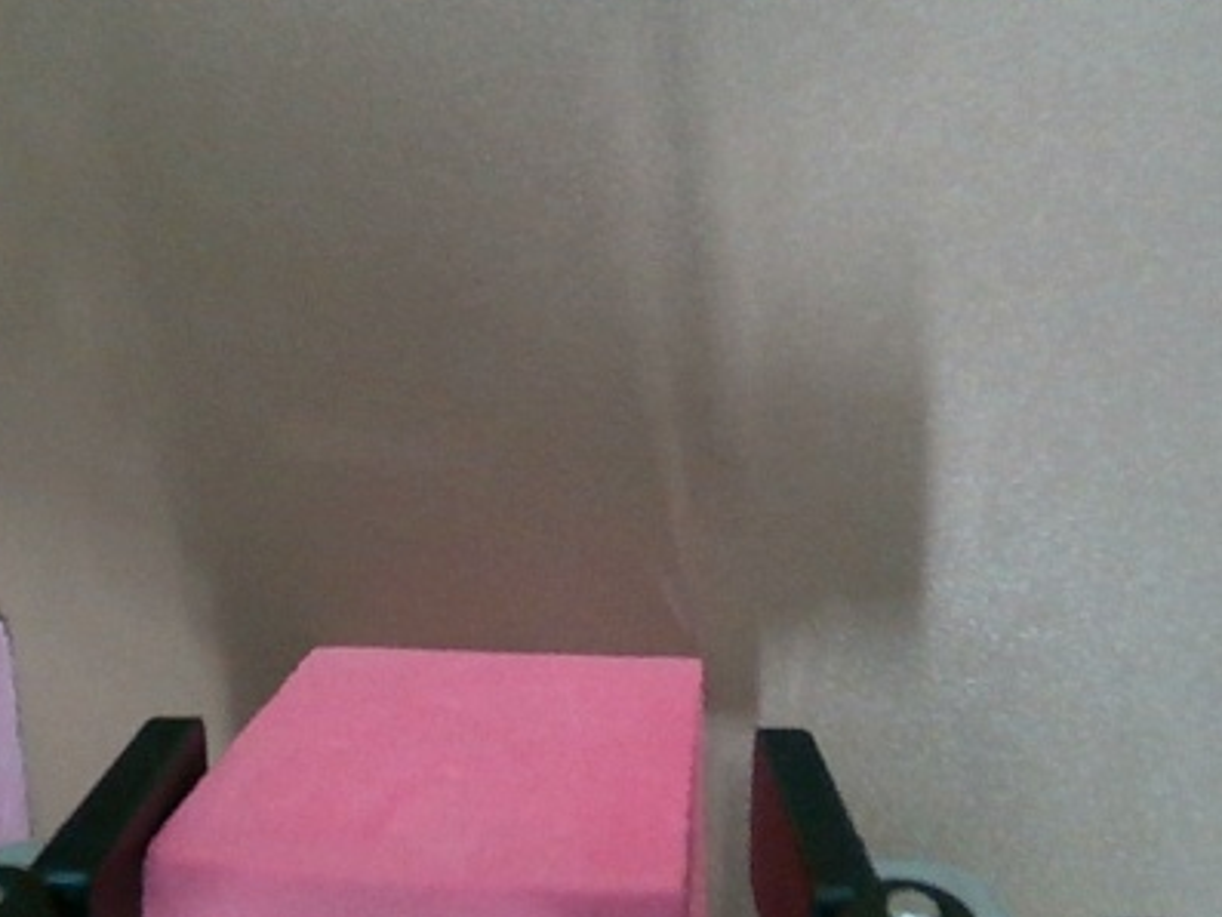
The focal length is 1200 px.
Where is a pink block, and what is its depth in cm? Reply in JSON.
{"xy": [432, 878], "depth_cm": 12.3}
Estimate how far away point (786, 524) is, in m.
0.17
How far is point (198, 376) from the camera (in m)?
0.18
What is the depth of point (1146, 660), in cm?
16.5
